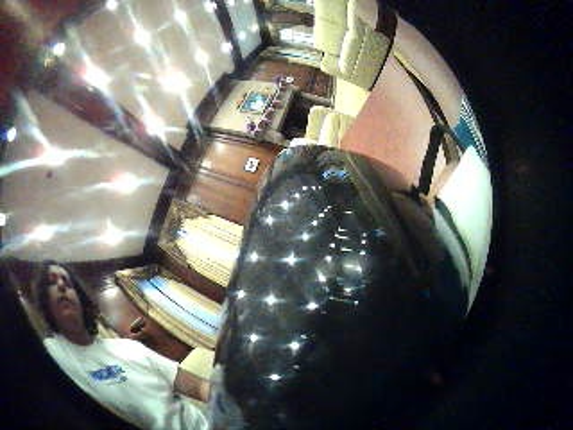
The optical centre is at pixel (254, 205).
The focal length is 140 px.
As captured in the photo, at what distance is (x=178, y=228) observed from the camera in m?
3.67

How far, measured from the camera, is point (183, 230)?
143.50 inches

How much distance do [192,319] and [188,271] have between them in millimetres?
1373

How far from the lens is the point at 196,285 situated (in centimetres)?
343.8

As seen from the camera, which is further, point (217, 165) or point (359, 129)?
point (217, 165)

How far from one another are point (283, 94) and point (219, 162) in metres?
2.73

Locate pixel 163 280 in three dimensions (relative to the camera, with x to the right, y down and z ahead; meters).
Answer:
(-2.652, 2.205, 3.296)

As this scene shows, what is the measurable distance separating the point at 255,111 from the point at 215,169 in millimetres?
1965

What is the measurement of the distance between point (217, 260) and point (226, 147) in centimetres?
309.5

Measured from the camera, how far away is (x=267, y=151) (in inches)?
139.42

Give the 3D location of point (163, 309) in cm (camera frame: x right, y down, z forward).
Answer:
(-212.1, 244.1, 237.5)

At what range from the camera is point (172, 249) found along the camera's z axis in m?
3.62

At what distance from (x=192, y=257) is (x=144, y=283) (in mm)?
1641

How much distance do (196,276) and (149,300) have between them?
142.4cm

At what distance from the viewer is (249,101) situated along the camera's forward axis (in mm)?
3444

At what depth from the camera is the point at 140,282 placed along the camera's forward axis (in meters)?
2.77

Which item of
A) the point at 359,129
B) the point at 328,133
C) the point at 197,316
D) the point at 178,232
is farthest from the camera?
the point at 178,232

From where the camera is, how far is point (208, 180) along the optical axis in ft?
12.20

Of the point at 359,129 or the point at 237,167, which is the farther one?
the point at 237,167

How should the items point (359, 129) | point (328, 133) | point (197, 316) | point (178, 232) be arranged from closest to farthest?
point (359, 129)
point (328, 133)
point (197, 316)
point (178, 232)

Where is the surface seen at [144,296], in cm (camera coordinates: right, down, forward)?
(-268.9, 223.2, 238.9)

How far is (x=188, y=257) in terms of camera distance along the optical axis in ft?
11.56

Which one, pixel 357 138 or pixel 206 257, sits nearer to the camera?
pixel 357 138
